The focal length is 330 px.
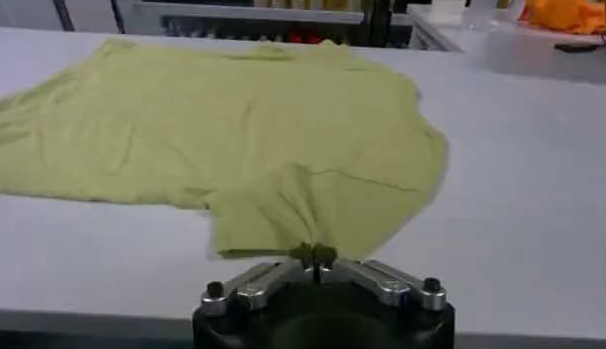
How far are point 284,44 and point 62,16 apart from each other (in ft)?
6.065

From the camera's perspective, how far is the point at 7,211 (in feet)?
0.847

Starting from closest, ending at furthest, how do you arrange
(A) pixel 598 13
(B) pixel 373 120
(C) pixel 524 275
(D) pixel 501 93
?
(C) pixel 524 275, (B) pixel 373 120, (D) pixel 501 93, (A) pixel 598 13

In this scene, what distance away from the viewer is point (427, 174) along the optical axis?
0.321 meters

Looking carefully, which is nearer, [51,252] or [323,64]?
[51,252]

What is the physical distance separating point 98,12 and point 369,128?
6.695ft

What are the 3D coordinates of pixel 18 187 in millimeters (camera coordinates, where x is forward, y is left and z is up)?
(280, 243, -11)

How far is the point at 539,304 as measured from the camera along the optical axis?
8.18 inches

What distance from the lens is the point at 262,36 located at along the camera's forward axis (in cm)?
147.5

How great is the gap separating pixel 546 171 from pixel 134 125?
44.8 centimetres

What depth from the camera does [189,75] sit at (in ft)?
1.642

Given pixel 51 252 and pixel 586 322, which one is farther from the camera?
pixel 51 252

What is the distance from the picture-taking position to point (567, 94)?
1.697 feet

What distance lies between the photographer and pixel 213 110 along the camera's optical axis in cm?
41.3

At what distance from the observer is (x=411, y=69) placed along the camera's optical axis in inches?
22.70

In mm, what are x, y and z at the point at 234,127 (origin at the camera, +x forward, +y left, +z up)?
(380, 78, 54)

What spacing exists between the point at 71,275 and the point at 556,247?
35.0 cm

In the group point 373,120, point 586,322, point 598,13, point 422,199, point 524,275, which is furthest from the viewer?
point 598,13

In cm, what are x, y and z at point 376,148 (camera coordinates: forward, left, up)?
(35.7, -7.9, 2.8)

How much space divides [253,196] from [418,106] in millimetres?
283

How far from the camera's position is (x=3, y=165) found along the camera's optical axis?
0.304m

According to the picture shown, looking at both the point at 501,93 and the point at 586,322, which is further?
the point at 501,93

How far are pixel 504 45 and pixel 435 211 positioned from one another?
2.217ft
